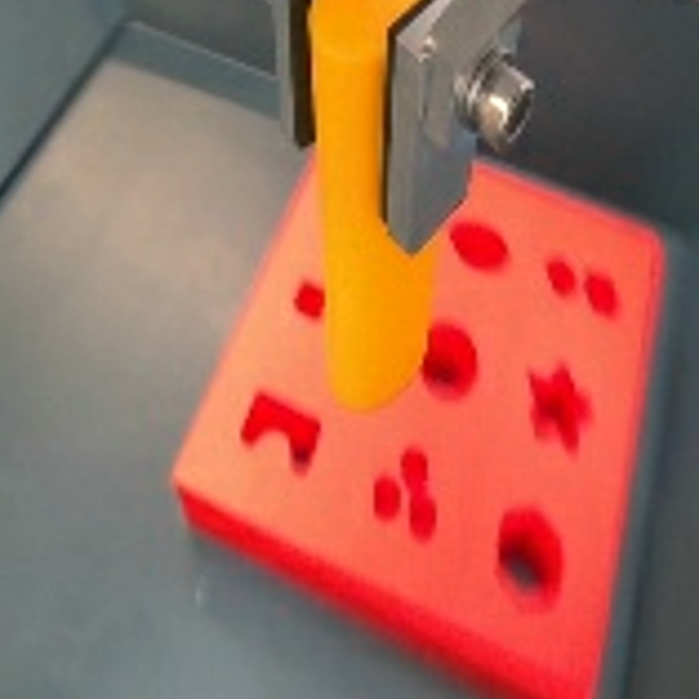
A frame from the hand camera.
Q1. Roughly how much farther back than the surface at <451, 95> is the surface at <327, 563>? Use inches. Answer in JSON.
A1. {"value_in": 9.9}

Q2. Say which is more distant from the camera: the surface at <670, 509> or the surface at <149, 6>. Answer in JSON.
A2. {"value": "surface at <149, 6>"}

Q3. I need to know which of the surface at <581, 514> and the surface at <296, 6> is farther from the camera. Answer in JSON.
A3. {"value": "surface at <581, 514>"}

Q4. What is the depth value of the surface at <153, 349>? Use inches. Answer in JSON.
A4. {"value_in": 18.6}

